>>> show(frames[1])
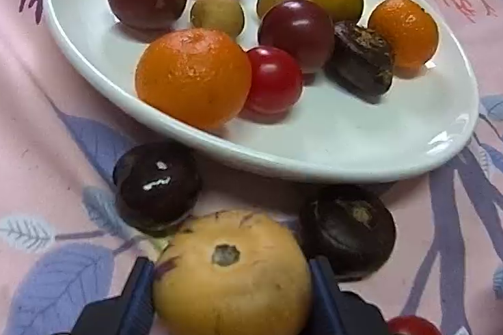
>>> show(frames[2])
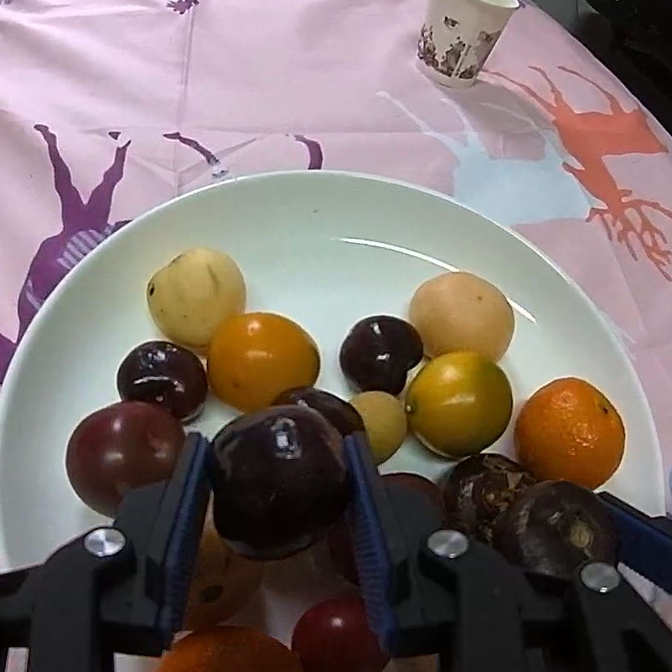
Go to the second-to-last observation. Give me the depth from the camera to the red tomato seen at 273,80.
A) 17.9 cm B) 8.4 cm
A
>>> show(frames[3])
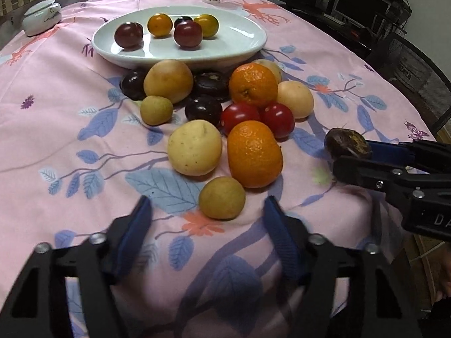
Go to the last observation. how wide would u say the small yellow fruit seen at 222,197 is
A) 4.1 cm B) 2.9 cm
B
